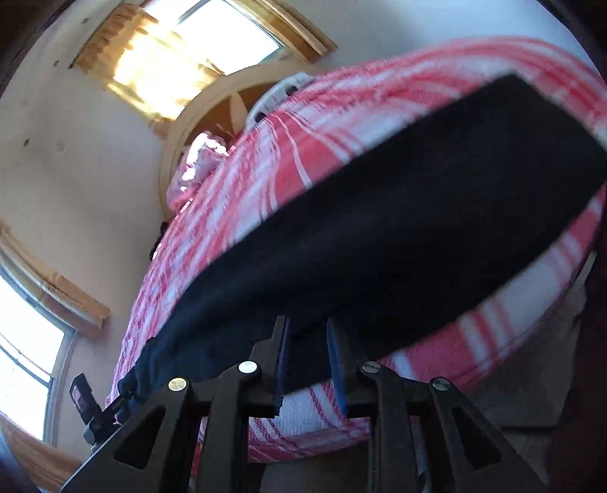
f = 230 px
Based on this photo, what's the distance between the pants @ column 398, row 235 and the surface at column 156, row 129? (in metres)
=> ~2.15 meters
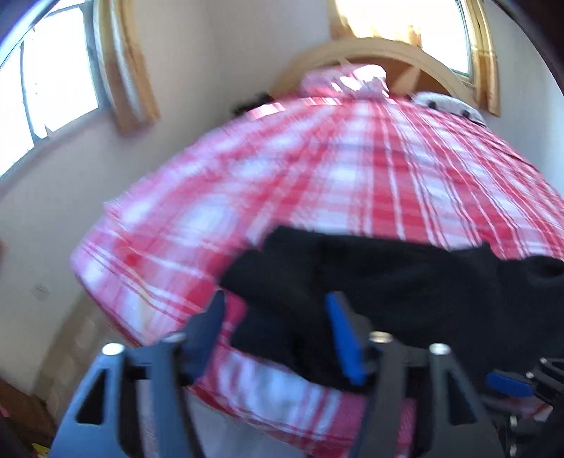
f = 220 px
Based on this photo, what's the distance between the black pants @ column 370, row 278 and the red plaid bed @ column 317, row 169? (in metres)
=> ~0.25 meters
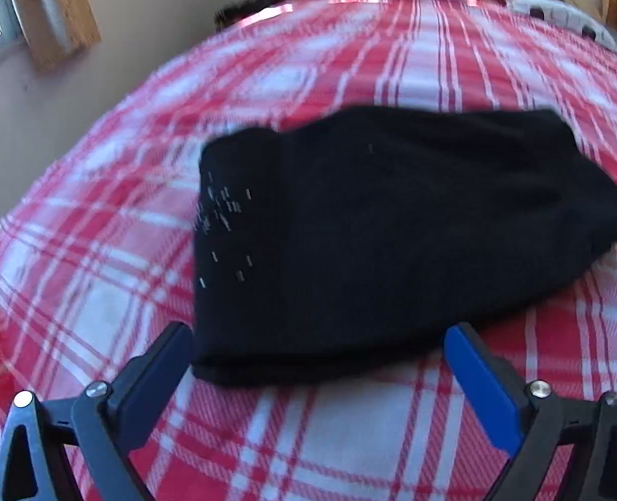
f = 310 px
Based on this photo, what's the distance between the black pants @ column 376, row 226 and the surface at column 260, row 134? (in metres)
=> ~0.11 meters
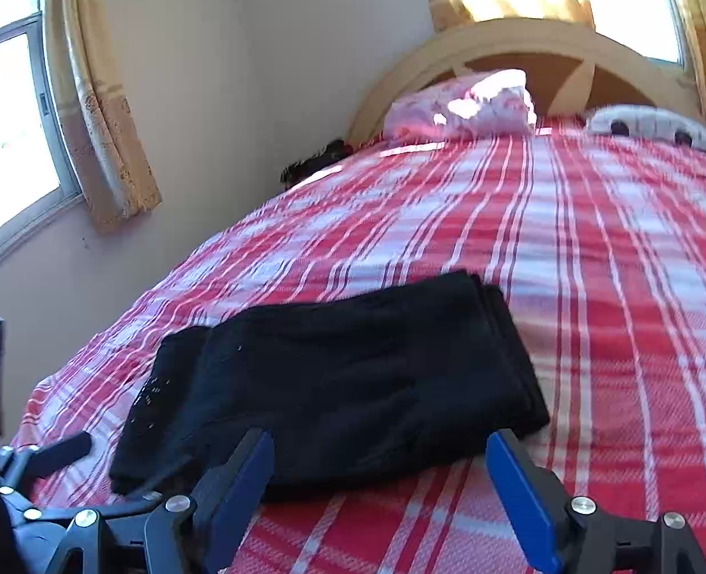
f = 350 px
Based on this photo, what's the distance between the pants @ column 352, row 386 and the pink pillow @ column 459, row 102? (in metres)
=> ~1.15 meters
